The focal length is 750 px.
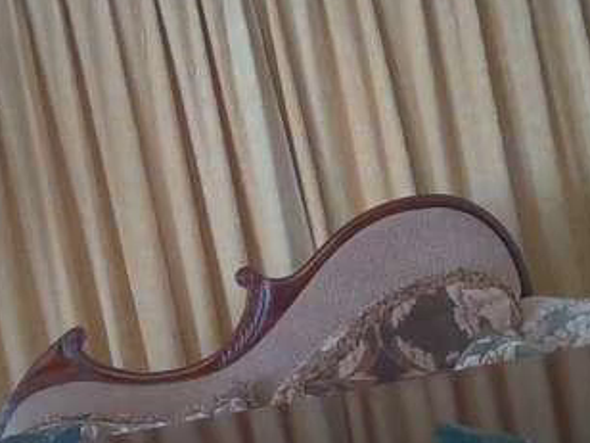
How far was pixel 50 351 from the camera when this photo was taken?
2.242 meters

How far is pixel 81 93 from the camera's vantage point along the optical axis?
279.7 centimetres

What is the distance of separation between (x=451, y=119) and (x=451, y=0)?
1.427 ft

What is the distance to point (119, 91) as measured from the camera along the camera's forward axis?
2789mm

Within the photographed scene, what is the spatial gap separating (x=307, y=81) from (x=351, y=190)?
17.24 inches

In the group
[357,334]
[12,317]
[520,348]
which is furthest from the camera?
[12,317]

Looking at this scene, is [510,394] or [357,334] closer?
[510,394]

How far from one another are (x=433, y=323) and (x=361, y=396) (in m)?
0.981

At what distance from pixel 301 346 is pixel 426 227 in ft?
1.656

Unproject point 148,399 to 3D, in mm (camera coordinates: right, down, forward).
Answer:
(-435, 529, 2177)

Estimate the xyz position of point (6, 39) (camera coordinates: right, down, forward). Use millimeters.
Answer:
(-1090, -691, 2784)

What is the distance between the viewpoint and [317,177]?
2.827 metres

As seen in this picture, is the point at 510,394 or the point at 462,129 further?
the point at 462,129

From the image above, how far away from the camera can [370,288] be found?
2198 mm

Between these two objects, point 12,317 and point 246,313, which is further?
point 12,317

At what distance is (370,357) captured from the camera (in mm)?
1974

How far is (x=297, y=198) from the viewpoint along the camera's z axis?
9.189 ft

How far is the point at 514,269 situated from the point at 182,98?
1.328m

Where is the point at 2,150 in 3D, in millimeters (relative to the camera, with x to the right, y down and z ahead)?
(-1111, -272, 2783)

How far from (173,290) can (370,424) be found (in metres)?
1.967

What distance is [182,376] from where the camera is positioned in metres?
2.231

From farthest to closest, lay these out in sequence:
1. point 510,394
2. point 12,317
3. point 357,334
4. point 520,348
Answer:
point 12,317 > point 357,334 > point 520,348 > point 510,394

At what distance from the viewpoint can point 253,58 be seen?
2777 millimetres
